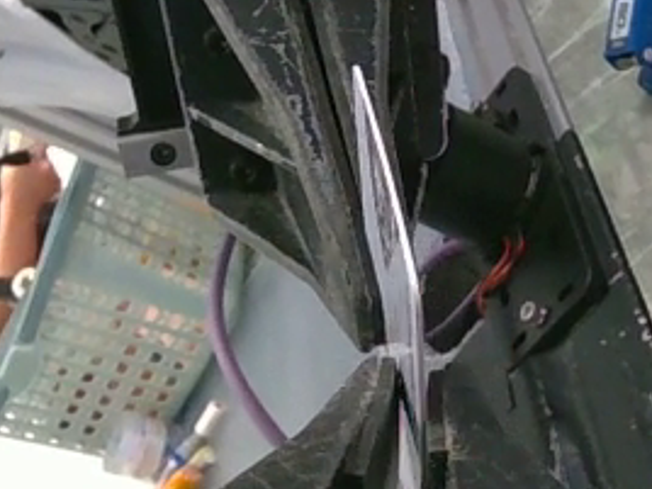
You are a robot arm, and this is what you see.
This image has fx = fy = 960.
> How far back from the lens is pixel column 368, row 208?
6.4 inches
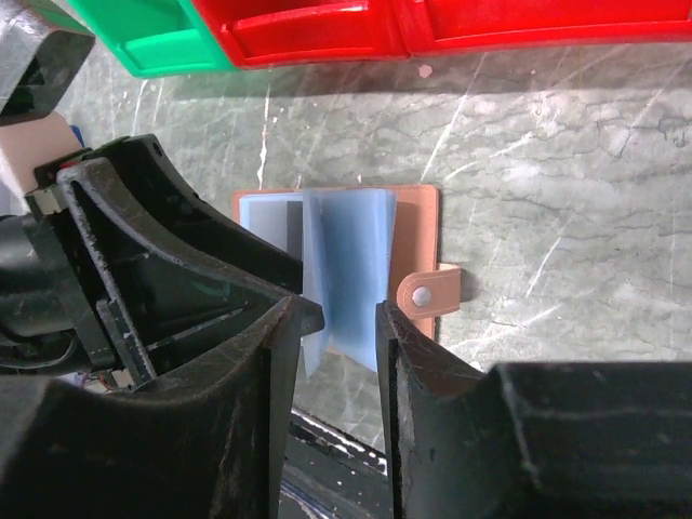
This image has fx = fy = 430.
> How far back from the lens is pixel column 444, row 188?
8.8 inches
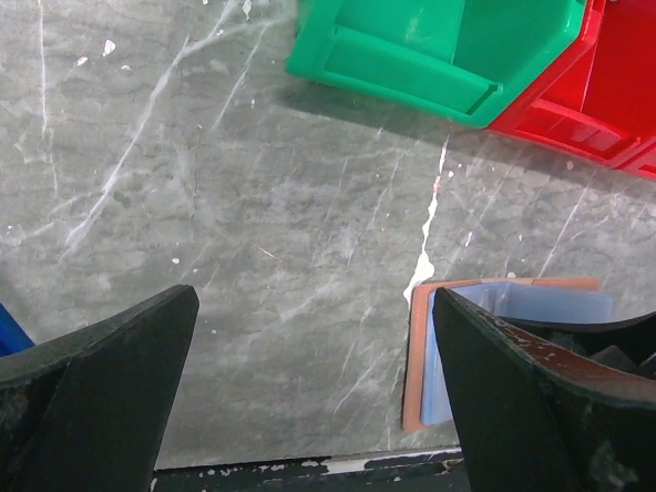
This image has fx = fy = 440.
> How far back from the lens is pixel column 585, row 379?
2.9 inches
